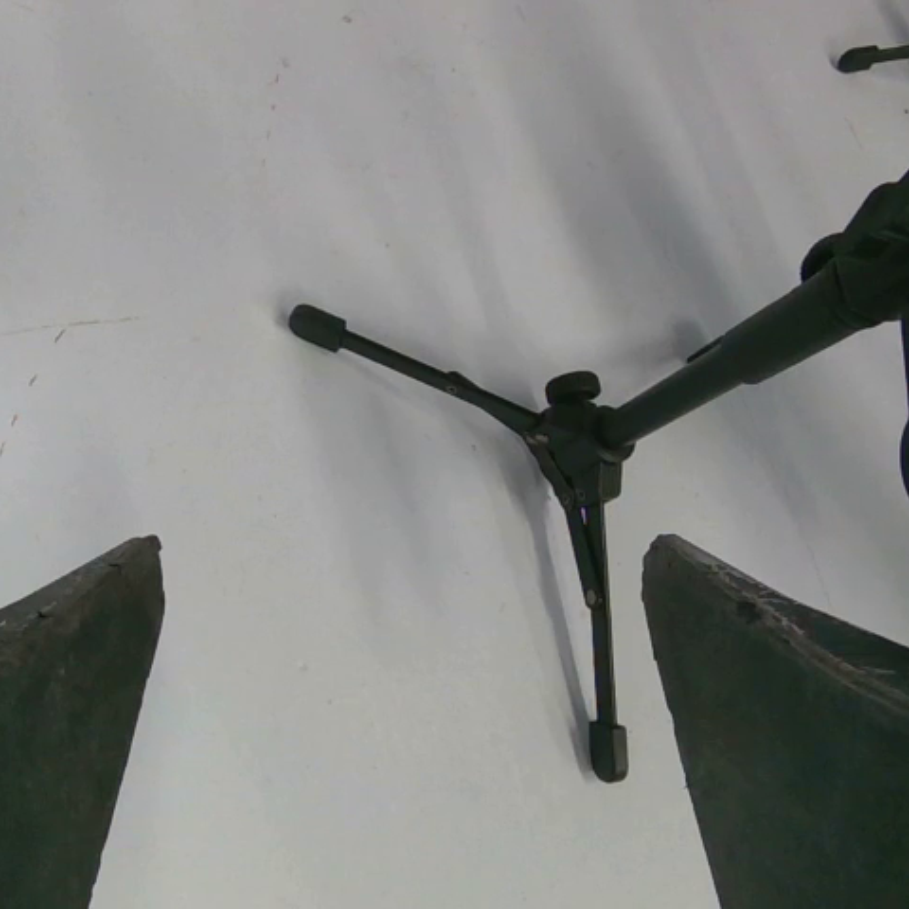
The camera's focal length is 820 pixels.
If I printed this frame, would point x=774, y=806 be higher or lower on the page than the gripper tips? Point x=774, y=806 is lower in the frame.
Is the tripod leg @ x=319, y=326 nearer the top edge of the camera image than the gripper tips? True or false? True.
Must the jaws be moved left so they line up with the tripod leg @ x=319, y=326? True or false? True.
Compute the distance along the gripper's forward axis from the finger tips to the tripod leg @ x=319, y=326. 15.8 cm more.
